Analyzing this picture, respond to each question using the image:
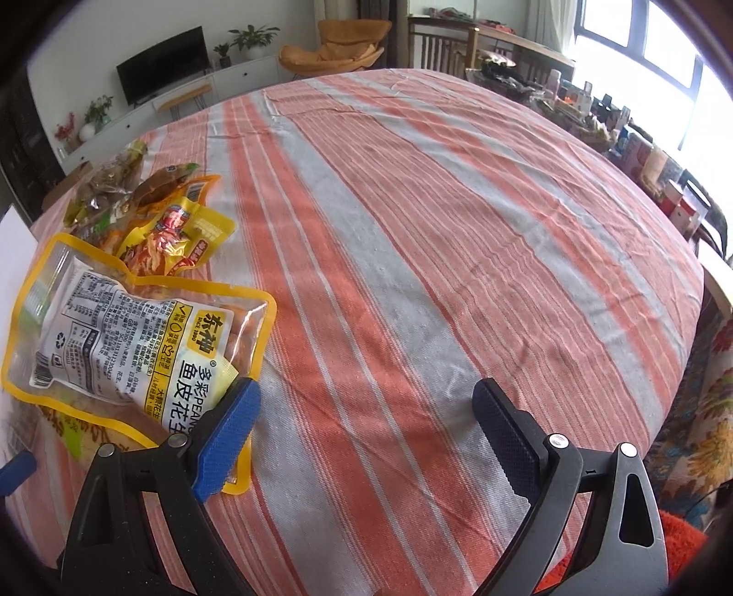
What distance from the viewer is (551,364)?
0.382 feet

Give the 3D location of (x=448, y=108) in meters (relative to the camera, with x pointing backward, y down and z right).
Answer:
(-0.300, -0.261, 0.115)

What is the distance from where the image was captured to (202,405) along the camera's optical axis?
9.0 cm

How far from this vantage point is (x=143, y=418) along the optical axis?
0.081m

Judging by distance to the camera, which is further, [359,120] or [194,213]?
[359,120]

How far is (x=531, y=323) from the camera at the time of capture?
0.129m

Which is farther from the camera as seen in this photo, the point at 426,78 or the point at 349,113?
the point at 426,78

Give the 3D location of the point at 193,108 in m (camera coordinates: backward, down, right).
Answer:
(-1.715, -1.727, -1.493)

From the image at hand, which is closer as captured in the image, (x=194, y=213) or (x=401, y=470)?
(x=401, y=470)

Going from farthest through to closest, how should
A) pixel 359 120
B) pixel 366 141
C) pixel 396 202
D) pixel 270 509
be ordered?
pixel 359 120 → pixel 366 141 → pixel 396 202 → pixel 270 509

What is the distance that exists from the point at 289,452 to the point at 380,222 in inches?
5.41

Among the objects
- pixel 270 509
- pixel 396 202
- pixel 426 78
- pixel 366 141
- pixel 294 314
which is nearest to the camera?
pixel 270 509

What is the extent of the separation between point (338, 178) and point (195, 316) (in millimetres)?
149

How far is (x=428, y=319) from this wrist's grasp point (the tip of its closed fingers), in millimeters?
42

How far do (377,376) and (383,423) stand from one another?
0.069 feet

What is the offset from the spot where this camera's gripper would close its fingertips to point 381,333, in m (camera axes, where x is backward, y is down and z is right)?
(-0.001, -0.023, 0.008)

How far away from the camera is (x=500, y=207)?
0.591 ft

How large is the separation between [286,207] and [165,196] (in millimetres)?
126

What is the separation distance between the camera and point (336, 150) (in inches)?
8.99

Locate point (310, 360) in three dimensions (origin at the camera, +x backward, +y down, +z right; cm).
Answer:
(-12.4, 2.5, -2.3)

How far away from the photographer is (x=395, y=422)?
0.107 metres

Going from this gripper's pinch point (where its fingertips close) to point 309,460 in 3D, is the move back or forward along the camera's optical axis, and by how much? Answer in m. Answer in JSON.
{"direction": "back", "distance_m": 0.030}

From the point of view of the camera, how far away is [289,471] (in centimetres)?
9.6

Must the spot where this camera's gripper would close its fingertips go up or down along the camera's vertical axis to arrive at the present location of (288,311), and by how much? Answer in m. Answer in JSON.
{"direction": "up", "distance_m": 0.033}

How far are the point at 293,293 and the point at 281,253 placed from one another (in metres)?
0.031

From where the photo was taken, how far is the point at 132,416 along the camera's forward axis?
0.264 feet
